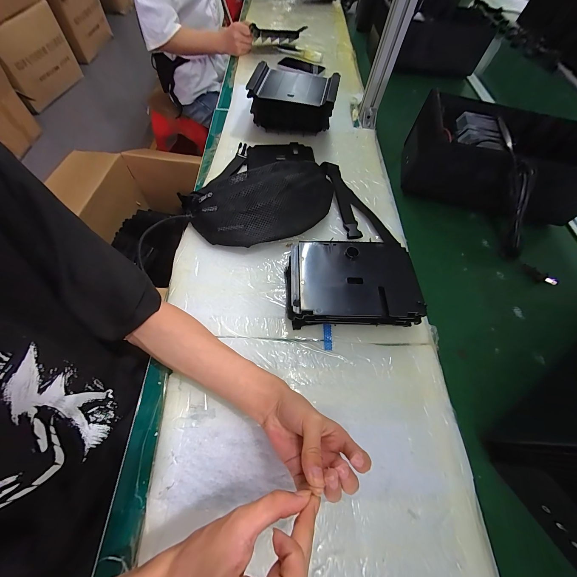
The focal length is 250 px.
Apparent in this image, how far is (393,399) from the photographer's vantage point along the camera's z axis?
35.4 centimetres

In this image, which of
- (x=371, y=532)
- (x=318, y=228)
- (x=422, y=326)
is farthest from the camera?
(x=318, y=228)

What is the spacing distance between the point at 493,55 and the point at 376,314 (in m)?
1.690

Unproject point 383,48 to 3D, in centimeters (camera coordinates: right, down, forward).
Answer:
(23.4, -59.4, 62.2)

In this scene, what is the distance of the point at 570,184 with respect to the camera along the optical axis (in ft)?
1.571

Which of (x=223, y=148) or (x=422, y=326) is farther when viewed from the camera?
(x=223, y=148)

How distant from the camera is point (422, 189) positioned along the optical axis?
57.5 centimetres

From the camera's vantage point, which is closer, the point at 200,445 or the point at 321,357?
the point at 200,445

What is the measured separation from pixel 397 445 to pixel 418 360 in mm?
122

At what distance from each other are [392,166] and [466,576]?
84.2 cm

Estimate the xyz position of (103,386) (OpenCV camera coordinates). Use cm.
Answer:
(-22.9, 12.2, 31.2)

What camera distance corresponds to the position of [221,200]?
1.456 ft

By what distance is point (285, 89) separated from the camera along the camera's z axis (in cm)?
53.6

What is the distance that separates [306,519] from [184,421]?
200 millimetres

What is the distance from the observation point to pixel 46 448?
0.801 feet

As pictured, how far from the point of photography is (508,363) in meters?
0.407

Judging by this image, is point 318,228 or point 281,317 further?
point 318,228

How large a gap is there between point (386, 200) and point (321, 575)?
1.956ft

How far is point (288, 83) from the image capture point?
0.549 meters

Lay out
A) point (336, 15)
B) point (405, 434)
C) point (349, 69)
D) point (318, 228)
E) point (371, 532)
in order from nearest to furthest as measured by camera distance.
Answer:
point (371, 532) < point (405, 434) < point (318, 228) < point (349, 69) < point (336, 15)

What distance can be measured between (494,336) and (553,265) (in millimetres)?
222

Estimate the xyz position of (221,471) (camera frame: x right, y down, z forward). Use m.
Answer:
(-0.082, 0.224, 0.307)

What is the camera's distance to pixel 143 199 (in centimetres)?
121.4
